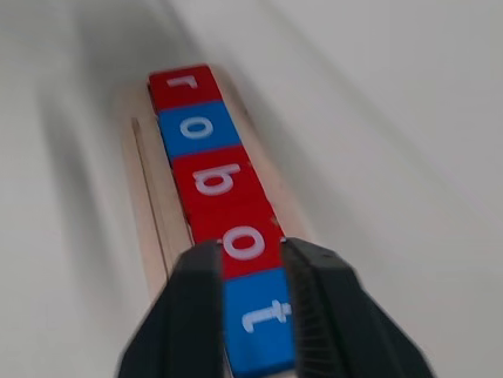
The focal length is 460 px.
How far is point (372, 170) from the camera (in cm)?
18.5
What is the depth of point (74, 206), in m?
0.18
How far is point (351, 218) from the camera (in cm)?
17.0
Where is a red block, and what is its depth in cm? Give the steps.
Pixel: (181, 87)
Endpoints: (152, 93), (215, 81)
Size in the image = √((215 − 152)² + (93 − 81)²) = 64 px
Physical size ≈ 2.8 cm
Depth = focal length × physical size / size in the image = 460 × 2.8 / 64 = 20.1 cm
